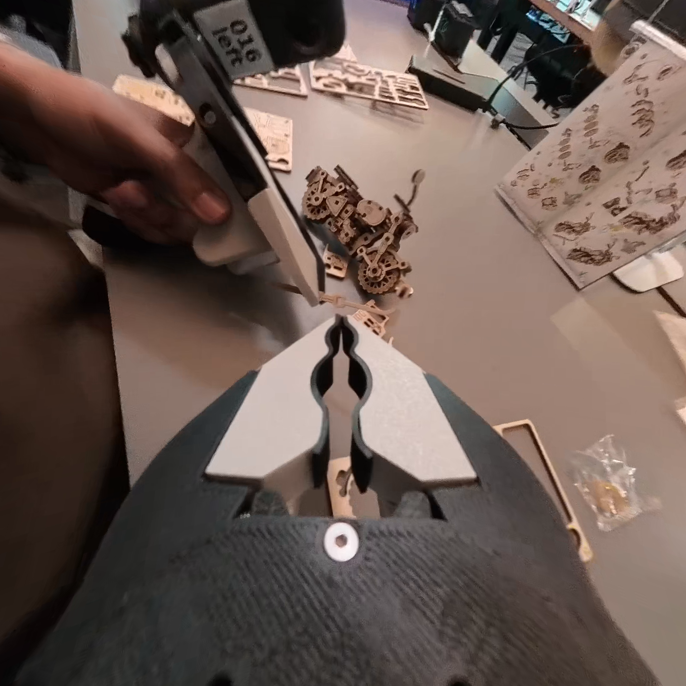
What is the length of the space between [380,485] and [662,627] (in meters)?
0.263

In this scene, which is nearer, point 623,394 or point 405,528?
point 405,528

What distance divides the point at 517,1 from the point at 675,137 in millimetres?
2172

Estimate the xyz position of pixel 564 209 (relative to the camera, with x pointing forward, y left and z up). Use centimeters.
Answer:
(33.3, -25.6, 15.5)

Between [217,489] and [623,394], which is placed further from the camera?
[623,394]

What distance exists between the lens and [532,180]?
1.136ft

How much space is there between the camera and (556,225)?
34.0cm

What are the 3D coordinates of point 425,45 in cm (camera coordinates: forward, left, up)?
(57.2, -16.4, 59.1)

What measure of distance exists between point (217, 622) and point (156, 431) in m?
0.143

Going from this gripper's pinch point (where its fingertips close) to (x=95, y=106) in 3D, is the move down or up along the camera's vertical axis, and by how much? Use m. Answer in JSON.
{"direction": "up", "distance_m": 0.105}

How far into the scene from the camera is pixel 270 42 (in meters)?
0.170

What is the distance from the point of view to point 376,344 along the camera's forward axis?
0.109 metres

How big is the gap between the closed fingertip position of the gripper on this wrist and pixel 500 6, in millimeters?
2521

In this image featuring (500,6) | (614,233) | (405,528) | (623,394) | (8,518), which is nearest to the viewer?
(405,528)

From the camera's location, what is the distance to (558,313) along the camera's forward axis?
298 mm

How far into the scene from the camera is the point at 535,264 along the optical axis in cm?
32.7

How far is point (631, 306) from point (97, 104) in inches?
20.11

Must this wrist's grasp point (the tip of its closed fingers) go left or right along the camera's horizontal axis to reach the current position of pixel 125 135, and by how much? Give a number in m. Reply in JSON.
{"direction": "left", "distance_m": 0.110}

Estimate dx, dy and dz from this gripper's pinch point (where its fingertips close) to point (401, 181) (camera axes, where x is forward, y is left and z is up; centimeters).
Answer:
(17.9, -6.7, 17.2)

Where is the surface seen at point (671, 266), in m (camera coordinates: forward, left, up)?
(0.409, -0.467, 0.109)

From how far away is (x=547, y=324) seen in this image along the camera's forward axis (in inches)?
11.27

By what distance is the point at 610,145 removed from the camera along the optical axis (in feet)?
0.978

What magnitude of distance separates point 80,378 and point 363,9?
0.819 m

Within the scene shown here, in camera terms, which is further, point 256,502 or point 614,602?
point 614,602

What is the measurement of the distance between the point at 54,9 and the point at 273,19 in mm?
1087

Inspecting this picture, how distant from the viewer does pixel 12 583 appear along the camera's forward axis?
0.109m

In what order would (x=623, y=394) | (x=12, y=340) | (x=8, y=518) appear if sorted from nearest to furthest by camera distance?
(x=8, y=518)
(x=12, y=340)
(x=623, y=394)
